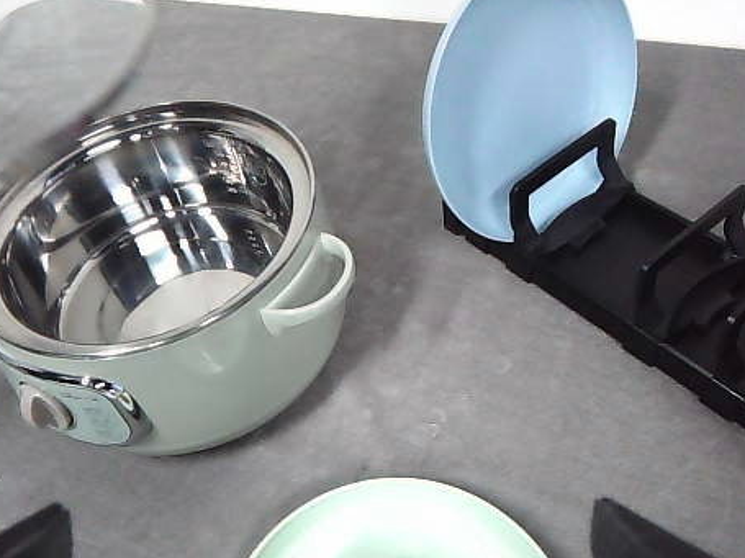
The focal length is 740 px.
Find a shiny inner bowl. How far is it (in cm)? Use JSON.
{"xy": [171, 215], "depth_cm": 58.2}
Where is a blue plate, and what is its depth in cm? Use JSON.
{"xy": [534, 64], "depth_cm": 55.0}
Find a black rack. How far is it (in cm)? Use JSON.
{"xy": [690, 297], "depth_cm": 51.0}
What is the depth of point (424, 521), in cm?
45.6
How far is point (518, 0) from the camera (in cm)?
51.4
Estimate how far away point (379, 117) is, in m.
0.73
